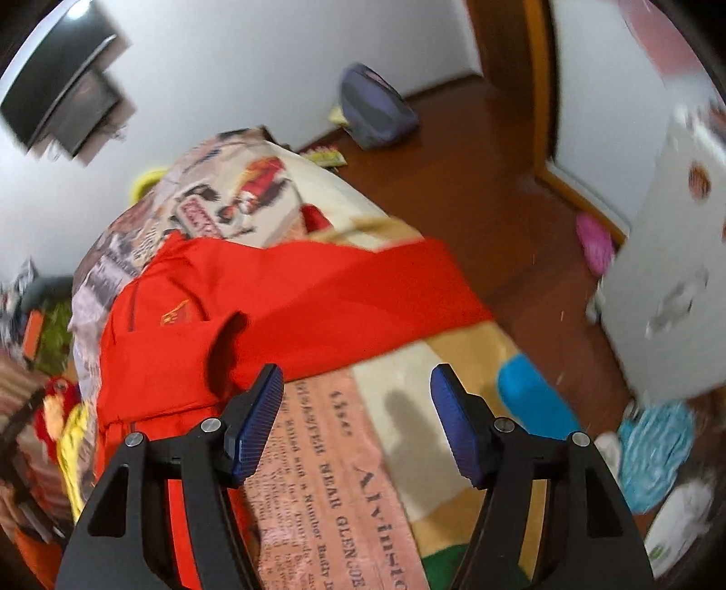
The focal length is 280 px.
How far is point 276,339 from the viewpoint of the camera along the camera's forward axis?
0.245 m

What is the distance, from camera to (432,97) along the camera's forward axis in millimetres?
1356

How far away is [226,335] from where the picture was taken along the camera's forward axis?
0.863 ft

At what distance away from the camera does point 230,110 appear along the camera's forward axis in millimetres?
1029

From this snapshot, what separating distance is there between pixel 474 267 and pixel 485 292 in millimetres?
94

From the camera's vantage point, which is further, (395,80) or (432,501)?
(395,80)

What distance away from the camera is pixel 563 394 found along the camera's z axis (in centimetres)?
52.9

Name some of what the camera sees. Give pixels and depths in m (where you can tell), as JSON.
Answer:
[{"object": "white cabinet", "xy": [672, 254]}, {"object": "jacket", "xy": [182, 341]}, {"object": "bedspread", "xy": [327, 477], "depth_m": 0.171}, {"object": "wooden floor", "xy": [477, 159], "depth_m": 0.995}, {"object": "purple bag", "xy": [377, 109], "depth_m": 1.077}]

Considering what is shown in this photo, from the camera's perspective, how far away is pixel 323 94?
1.165 m

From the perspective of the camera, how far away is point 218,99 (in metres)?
0.956

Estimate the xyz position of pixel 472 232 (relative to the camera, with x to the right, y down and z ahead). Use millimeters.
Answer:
(387, -223, 844)

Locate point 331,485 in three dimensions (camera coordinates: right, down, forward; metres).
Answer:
(-0.016, 0.132, 0.167)

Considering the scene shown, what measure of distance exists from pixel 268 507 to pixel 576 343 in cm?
77.0

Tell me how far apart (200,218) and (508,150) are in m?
1.203

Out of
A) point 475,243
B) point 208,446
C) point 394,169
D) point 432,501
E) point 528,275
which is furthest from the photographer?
point 394,169

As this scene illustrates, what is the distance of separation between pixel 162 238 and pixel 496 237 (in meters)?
0.917

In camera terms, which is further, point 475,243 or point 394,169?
point 394,169

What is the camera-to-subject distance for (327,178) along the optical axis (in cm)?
45.7
